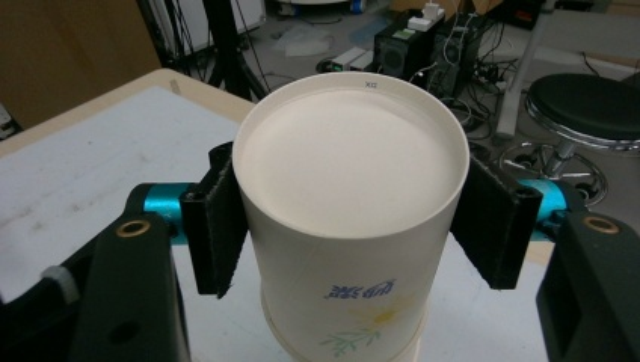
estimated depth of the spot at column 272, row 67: 81.7 inches
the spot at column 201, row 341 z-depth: 10.6 inches
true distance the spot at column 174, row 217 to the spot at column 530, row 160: 55.4 inches
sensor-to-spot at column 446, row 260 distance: 12.3 inches
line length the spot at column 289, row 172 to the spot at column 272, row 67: 84.0 inches
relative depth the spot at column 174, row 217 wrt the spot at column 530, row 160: -44.7 inches
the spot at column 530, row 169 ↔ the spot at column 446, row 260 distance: 43.2 inches
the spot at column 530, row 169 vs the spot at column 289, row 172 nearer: The spot at column 289, row 172
